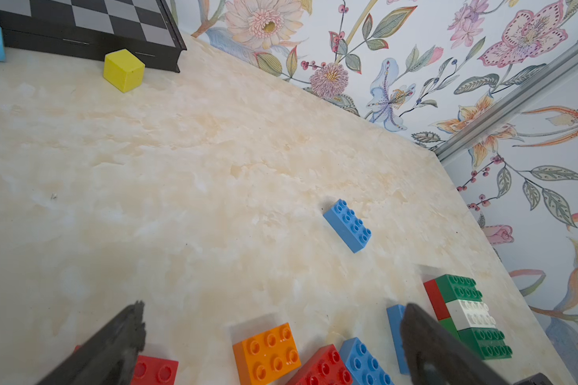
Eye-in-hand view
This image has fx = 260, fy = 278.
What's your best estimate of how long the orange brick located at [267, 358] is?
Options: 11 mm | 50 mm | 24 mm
50 mm
